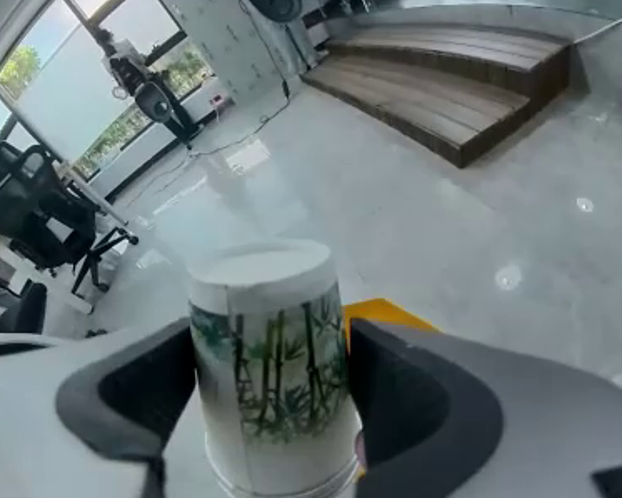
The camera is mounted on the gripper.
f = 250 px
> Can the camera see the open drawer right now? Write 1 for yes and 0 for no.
0
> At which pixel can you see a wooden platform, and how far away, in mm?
456,97, 785 millimetres
